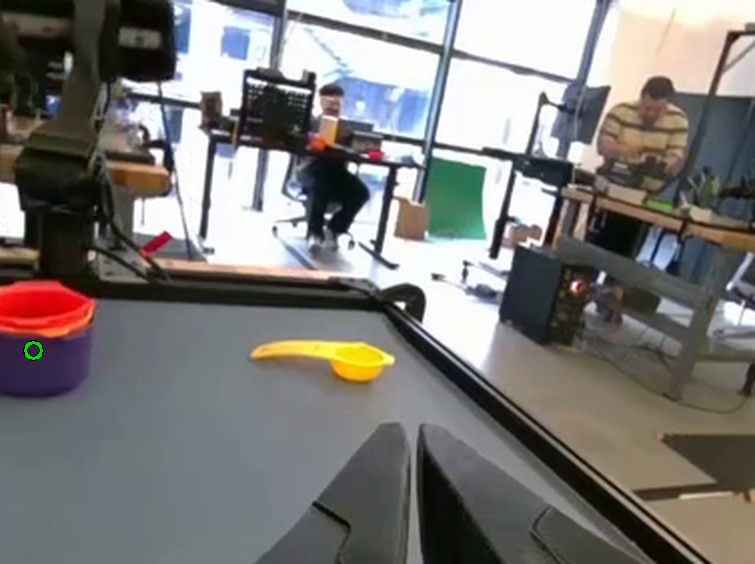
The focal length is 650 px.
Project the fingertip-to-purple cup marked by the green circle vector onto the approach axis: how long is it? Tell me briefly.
328mm in the pointing direction.
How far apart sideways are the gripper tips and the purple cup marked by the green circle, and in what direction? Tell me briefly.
Roughly 241mm to the left.
